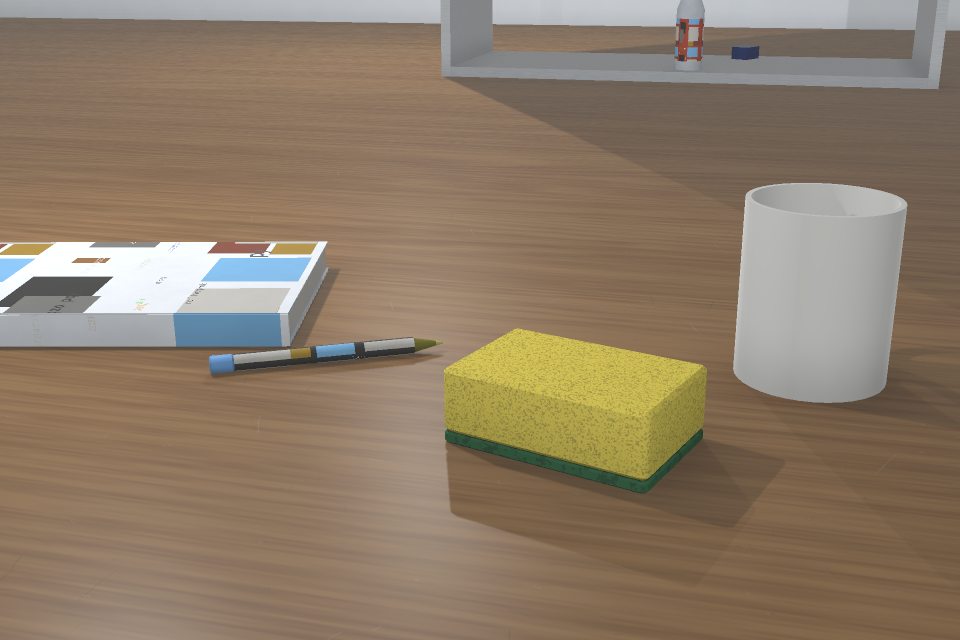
estimated depth of the sponge at column 576, row 407 = 51 centimetres
estimated depth of point column 526, row 384 = 53 centimetres
estimated depth of point column 873, row 248 = 58 centimetres
